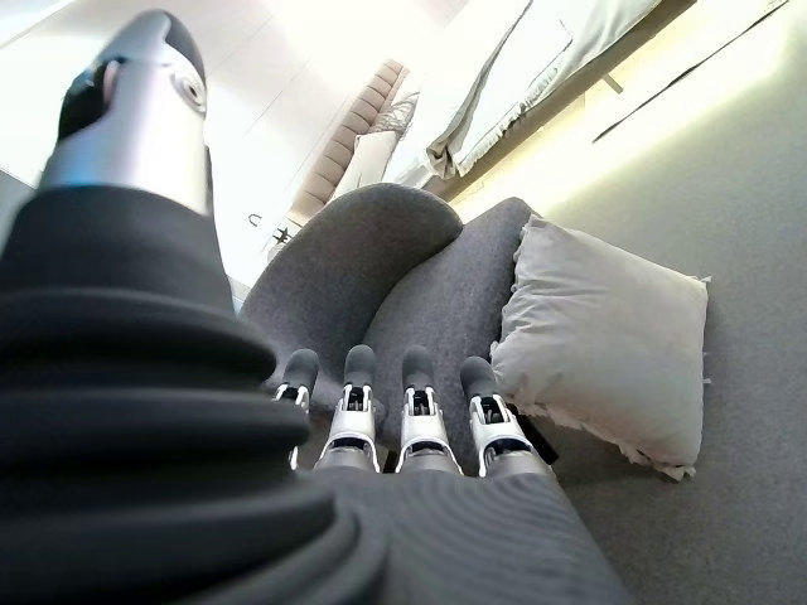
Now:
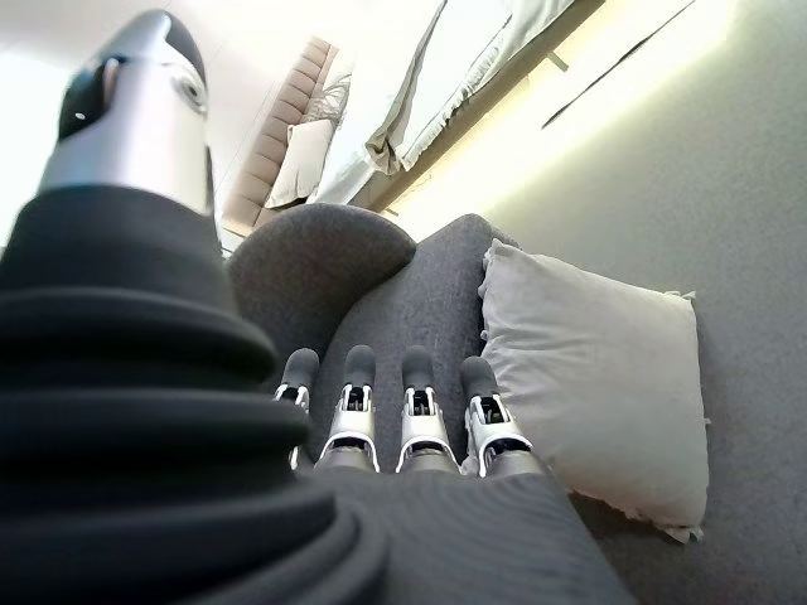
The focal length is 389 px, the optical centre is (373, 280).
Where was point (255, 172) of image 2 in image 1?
[322, 172]
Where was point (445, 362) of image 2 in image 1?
[478, 305]
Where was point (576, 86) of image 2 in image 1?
[628, 106]
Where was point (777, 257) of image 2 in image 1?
[785, 247]
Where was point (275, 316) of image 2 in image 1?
[334, 280]
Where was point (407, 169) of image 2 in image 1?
[462, 175]
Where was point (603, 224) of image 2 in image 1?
[638, 224]
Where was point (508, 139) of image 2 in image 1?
[560, 152]
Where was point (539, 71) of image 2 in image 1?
[594, 91]
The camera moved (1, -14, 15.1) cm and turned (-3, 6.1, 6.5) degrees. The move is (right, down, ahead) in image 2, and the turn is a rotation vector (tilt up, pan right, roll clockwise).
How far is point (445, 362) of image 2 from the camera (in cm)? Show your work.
Same point in image 1: (478, 305)
Lens distortion: small
Without the rotation = (478, 305) rotated by (3, -6.1, -6.5) degrees = (436, 275)
Disparity in y = 275 - 362 = -87 px
Pixels from centre = 275 - 280 = -5 px
Depth = (focal length × move down - pixels from centre × move ahead) / disparity = (389 × (-14) - (-5) × 15.1) / (-87) = (-5446 - (-75.5)) / (-87) = -5370.5 / (-87) = 61.7 cm
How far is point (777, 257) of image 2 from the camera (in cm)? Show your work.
Same point in image 1: (785, 247)
Lens distortion: too large to triangulate
Depth by eye ≈ 62.1 cm
